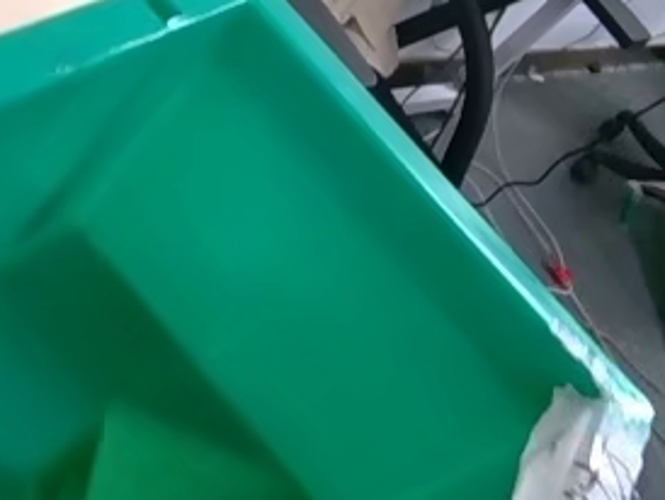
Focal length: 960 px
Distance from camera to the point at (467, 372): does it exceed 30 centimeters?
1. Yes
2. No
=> 2
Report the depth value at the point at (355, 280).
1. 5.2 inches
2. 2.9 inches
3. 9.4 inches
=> 3
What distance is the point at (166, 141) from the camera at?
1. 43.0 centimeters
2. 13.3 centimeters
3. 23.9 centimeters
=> 3
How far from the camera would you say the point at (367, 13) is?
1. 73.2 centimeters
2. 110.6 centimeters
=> 2
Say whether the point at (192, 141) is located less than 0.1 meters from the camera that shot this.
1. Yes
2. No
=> 2
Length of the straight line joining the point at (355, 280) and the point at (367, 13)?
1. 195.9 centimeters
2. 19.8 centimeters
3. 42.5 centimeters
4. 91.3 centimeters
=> 4
